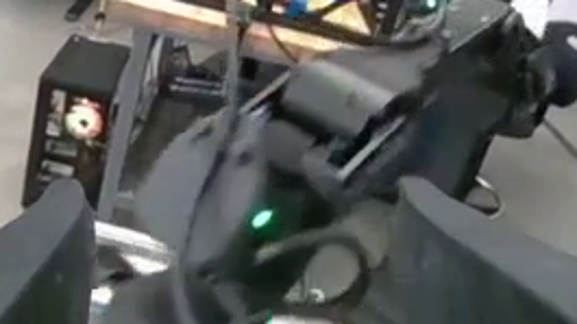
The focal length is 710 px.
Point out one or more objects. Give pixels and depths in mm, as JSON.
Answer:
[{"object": "cabled workbench", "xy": [212, 18], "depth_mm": 1800}]

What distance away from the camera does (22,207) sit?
2195 mm

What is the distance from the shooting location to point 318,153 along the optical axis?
1.194 ft

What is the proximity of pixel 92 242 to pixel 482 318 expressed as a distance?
5.0cm

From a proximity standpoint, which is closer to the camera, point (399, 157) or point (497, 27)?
point (399, 157)

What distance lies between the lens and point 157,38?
186.6 cm

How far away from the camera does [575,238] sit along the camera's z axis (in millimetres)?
3191

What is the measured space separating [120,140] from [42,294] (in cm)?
194.2

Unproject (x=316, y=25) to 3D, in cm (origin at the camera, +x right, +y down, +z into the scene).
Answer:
(7.2, -38.3, 197.6)

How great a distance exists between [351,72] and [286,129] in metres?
0.071

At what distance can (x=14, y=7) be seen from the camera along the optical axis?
12.112 feet

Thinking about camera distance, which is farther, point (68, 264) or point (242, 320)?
point (242, 320)

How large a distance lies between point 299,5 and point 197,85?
0.733 m

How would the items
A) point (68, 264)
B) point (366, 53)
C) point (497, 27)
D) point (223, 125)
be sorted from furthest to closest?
point (497, 27)
point (366, 53)
point (223, 125)
point (68, 264)

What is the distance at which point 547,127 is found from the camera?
4359 mm

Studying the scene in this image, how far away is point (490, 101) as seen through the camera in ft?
1.926

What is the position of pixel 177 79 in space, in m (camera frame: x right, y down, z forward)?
(-0.431, -0.317, 2.661)

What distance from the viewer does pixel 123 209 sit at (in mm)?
2059
